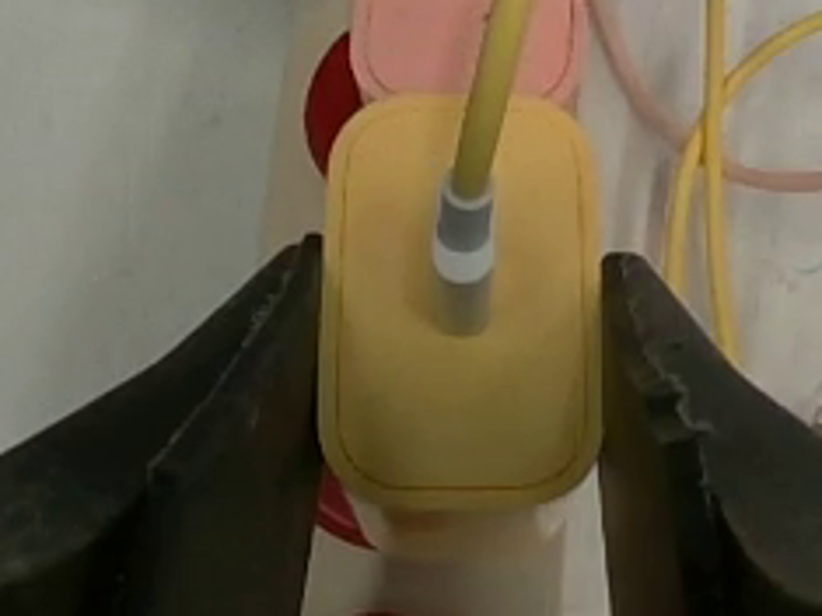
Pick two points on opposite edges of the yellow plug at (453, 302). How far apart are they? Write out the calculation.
Actual size ≈ 2.7 cm
Endpoints: (323, 302), (596, 302)
Apparent size = 596 - 323 = 273 px
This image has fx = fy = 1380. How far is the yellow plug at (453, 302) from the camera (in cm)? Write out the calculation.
Depth = focal length * actual size / apparent size = 1380 * 2.7 / 273 = 13.6 cm
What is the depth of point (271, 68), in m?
0.238
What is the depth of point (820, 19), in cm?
24.5
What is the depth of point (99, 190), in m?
0.228
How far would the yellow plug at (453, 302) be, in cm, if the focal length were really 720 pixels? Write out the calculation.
Depth = focal length * actual size / apparent size = 720 * 2.7 / 273 = 7.1 cm
